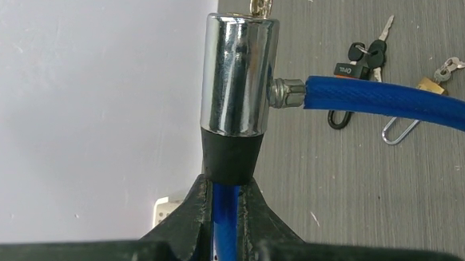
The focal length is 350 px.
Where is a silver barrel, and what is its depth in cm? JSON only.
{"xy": [240, 46], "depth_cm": 10.4}
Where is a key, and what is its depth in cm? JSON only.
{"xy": [455, 64], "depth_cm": 34.0}
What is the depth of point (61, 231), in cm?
61.7
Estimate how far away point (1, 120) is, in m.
0.59
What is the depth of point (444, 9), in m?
0.36
